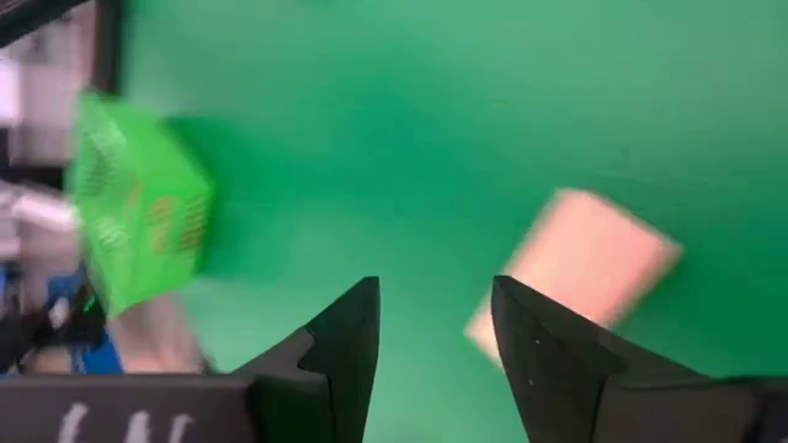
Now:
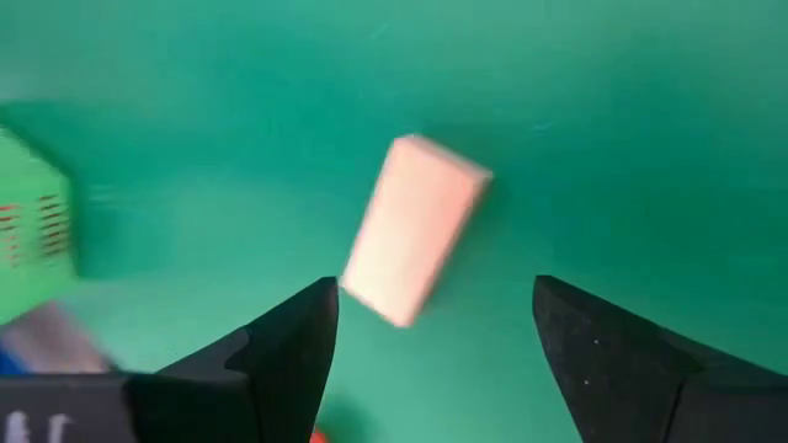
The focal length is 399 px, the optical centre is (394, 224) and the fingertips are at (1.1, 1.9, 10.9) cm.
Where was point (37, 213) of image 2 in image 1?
[183, 213]
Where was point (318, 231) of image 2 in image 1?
[447, 272]
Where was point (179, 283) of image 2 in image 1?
[288, 297]
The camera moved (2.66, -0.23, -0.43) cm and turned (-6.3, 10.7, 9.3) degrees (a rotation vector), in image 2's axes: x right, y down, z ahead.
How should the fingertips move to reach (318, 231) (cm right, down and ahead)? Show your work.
In image 1: (447, 272)
Lens distortion: small
With the camera's turn undone = (447, 272) rotated by (6.3, -10.7, -9.3) degrees = (376, 225)
Disparity in x = 376 - 318 = 58 px
Pixels from centre = 376 - 394 = -18 px
Depth = (focal length × move right - pixels from centre × move ahead) / disparity = (399 × 2.66 - (-18) × (-0.43)) / 58 = (1061.34 - 7.74) / 58 = 1053.6 / 58 = 18.2 cm
Right of the camera = (x - centre x) × depth / focal length = (318 - 394) × 18.2 / 399 = -3.5 cm
Down from the camera = (y - centre y) × depth / focal length = (231 - 224) × 18.2 / 399 = 0.3 cm
From the fingertips = (right, down, depth) - fingertips = (-3.5, 0.3, 18.2) - (1.1, 1.9, 10.9) = (-4.6, -1.6, 7.3) cm
Between the fingers? no
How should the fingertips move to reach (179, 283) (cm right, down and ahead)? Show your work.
In image 1: (288, 297)
Lens distortion: small
With the camera's turn undone = (288, 297) rotated by (6.3, -10.7, -9.3) degrees = (217, 279)
Disparity in x = 217 - 179 = 38 px
Pixels from centre = 217 - 394 = -177 px
Depth = (focal length × move right - pixels from centre × move ahead) / disparity = (399 × 2.66 - (-177) × (-0.43)) / 38 = (1061.34 - 76.11) / 38 = 985.23 / 38 = 25.9 cm
Right of the camera ≈ -14.1 cm
Down from the camera ≈ 3.9 cm
From the fingertips = (right, down, depth) - fingertips = (-14.1, 3.9, 25.9) - (1.1, 1.9, 10.9) = (-15.2, 2.0, 15.0) cm
Between the fingers? no
